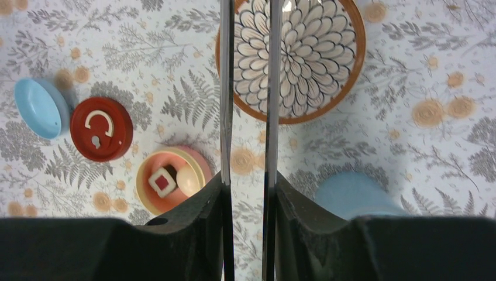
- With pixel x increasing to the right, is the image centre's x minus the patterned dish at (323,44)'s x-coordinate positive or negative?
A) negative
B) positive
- A
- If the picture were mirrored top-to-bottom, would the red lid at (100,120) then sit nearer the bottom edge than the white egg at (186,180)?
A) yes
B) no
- A
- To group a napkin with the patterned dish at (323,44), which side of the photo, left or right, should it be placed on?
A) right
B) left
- A
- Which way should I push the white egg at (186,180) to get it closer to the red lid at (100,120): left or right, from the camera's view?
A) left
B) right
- A
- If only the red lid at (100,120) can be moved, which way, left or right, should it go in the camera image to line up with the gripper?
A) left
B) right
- B
